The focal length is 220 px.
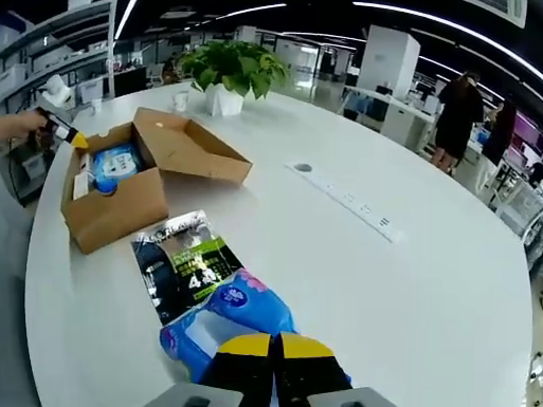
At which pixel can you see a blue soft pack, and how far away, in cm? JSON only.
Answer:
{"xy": [230, 319], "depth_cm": 11.6}

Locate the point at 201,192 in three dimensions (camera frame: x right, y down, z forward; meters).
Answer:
(-0.123, -0.020, 0.383)

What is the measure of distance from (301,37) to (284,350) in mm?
7189

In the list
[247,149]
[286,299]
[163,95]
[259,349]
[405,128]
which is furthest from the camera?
[405,128]

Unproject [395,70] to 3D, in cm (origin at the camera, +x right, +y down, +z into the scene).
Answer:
(285.2, -324.6, 401.9)

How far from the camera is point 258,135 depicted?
2.077 feet

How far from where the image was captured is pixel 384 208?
1.365 ft

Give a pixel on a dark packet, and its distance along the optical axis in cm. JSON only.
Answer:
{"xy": [185, 269], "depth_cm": 25.0}

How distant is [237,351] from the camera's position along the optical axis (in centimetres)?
7.9

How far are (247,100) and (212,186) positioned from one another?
775 millimetres

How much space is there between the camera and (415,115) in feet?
7.891

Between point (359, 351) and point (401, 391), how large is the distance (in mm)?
77

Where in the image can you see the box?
[129, 177]

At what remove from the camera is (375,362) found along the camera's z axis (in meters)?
0.180

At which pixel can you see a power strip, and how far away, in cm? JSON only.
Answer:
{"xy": [346, 203], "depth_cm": 40.8}

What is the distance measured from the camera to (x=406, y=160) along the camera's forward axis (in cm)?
68.8

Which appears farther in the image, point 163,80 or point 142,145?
point 163,80

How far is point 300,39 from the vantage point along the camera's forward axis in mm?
5179

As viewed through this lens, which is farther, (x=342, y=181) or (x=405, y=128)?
(x=405, y=128)

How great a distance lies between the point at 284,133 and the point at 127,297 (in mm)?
600

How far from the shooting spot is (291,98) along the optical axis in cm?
118.1
